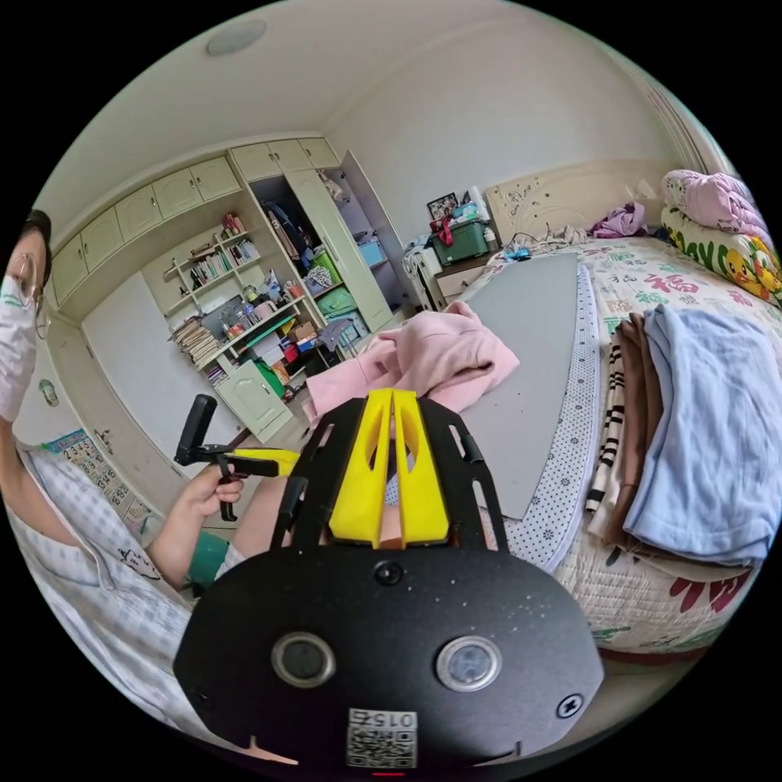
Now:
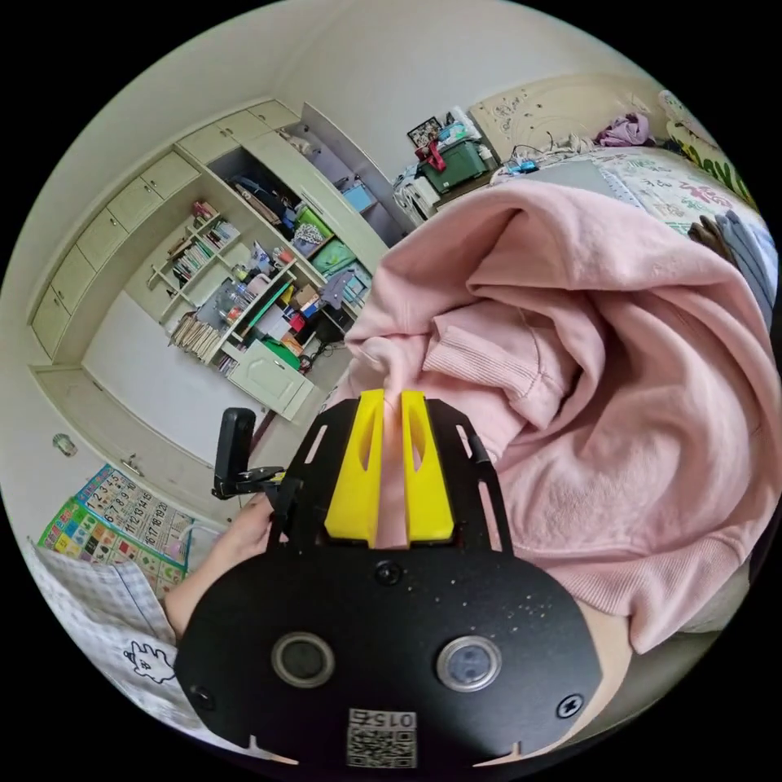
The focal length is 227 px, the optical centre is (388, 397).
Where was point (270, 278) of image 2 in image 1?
[277, 308]
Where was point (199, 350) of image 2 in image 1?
[196, 354]
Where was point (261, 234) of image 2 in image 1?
[278, 263]
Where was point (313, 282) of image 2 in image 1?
[314, 321]
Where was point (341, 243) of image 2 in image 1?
[347, 292]
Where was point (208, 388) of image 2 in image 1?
[192, 391]
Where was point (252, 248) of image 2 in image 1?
[267, 275]
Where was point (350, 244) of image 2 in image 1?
[355, 295]
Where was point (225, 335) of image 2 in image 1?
[223, 347]
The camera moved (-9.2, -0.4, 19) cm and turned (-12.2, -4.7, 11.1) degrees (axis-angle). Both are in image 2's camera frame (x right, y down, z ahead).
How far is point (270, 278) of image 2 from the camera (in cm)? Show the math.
Match in image 1: (277, 308)
Lens distortion: too large to triangulate
Depth by eye ≈ 270.8 cm
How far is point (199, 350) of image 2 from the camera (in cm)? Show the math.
Match in image 1: (196, 354)
Lens distortion: too large to triangulate
Depth by eye ≈ 220.3 cm
